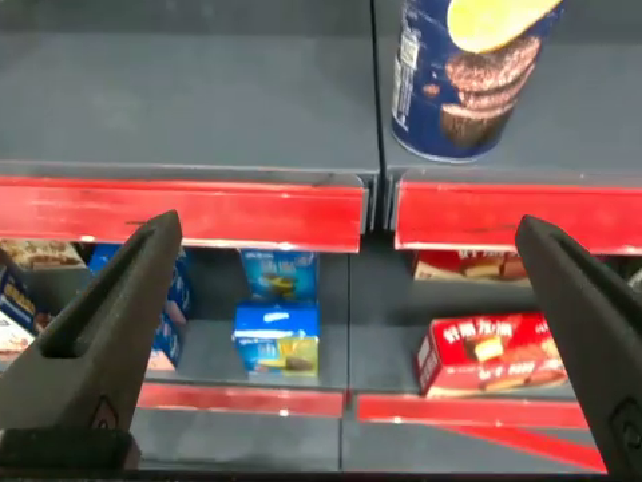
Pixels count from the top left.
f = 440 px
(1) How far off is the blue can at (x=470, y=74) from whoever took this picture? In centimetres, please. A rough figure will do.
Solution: Approx. 22 cm
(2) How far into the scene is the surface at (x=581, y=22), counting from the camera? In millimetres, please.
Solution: Approx. 357 mm
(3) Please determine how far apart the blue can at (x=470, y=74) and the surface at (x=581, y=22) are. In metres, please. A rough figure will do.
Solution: Approx. 0.22 m
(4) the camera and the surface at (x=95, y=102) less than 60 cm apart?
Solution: Yes
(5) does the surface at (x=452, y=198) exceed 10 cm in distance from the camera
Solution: Yes
